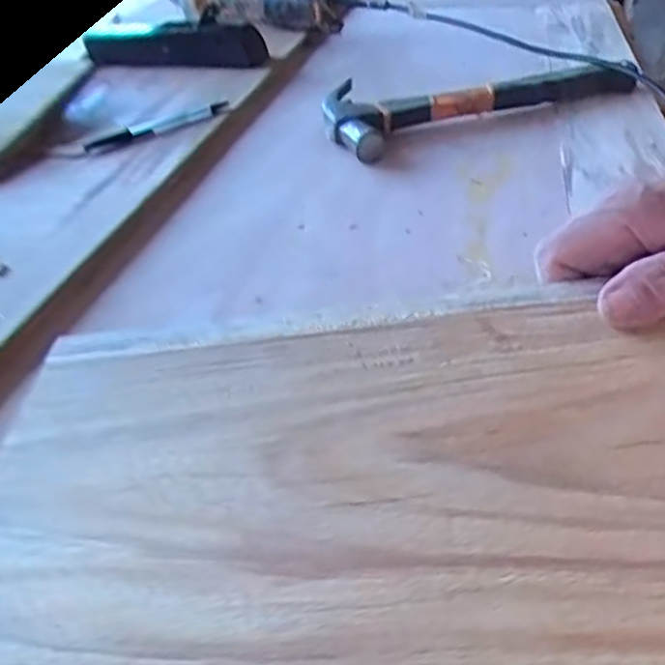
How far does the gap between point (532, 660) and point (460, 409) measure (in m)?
0.108

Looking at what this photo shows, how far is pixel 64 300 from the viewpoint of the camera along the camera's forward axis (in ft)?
1.328

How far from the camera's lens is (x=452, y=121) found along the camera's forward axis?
635 mm

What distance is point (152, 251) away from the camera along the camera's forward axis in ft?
1.514

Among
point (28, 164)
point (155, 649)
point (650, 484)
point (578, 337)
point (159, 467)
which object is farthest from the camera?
point (28, 164)

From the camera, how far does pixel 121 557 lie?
25.0 centimetres

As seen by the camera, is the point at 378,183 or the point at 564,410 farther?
the point at 378,183

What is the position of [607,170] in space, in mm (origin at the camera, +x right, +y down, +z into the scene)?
(215, -126, 553)

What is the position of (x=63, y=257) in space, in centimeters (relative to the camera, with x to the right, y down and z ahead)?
(-17.4, -4.8, 45.7)

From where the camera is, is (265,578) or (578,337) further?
(578,337)

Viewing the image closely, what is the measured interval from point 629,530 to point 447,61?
80.4 cm

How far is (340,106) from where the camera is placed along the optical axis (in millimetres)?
619

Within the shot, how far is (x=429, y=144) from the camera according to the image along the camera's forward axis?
617 millimetres

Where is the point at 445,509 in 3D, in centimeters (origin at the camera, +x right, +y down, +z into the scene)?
(4.0, 6.3, 25.0)

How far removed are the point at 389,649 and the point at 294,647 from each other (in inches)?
1.14

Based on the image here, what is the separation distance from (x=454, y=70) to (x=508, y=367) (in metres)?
0.725

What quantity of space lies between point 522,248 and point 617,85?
13.39 inches

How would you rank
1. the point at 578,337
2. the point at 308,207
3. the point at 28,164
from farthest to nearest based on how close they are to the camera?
1. the point at 28,164
2. the point at 308,207
3. the point at 578,337

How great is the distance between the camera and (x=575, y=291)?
35.2cm

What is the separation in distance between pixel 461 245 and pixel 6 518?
309 mm

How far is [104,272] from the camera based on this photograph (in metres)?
0.434

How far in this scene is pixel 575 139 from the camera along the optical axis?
610 millimetres

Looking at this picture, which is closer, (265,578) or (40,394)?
(265,578)
